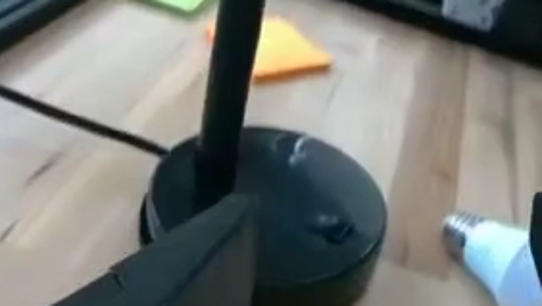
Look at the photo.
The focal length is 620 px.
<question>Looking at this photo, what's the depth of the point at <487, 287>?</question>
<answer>The point at <487, 287> sits about 33.4 cm away.</answer>
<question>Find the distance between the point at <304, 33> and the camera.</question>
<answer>Approximately 53.9 cm.</answer>
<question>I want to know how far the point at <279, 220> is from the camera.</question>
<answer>Depth: 30.4 cm.</answer>
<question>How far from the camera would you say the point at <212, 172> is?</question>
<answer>The camera is 31.7 cm from the point at <212, 172>.</answer>
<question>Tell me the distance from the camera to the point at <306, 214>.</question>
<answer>Around 31.0 cm.</answer>
